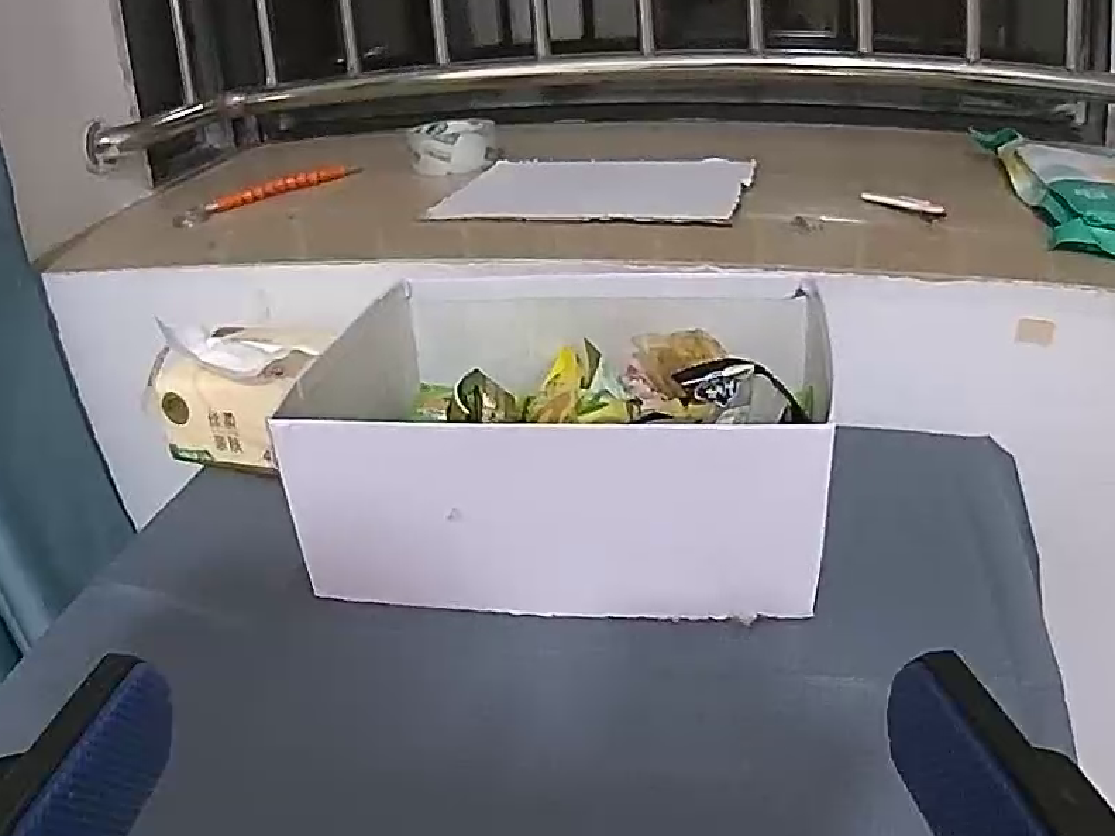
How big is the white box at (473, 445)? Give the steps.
True span ≈ 27.6 cm
Endpoints: (274, 445), (832, 445)
Span in pixels = 832 - 274 = 558 px
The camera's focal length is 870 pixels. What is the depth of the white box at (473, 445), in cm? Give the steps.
Distance from the camera = focal length × true span / span in pixels = 870 × 27.6 / 558 = 43.0 cm
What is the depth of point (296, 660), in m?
0.441
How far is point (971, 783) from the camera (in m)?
0.083
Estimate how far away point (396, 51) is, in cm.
103.5
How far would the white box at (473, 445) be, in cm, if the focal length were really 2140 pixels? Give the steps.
Distance from the camera = focal length × true span / span in pixels = 2140 × 27.6 / 558 = 105.8 cm
